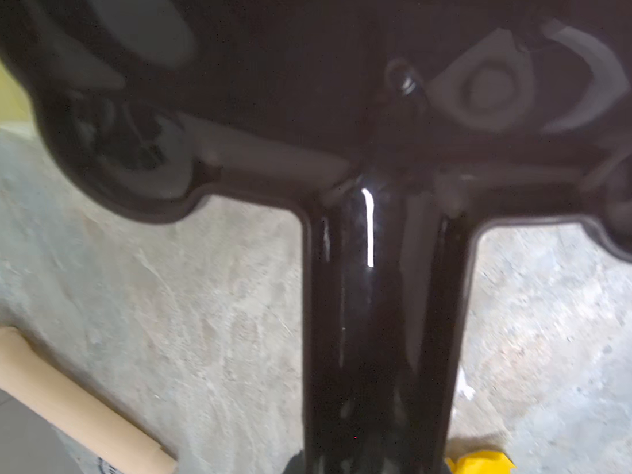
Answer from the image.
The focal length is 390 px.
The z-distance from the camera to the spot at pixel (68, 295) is 14.8 in.
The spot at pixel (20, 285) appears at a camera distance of 15.8 in.
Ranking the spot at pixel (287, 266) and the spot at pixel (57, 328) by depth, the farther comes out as the spot at pixel (57, 328).
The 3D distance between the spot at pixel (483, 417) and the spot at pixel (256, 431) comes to 7.1 in.
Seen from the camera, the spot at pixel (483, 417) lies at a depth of 9.1 in.
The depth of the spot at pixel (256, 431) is 12.5 in.
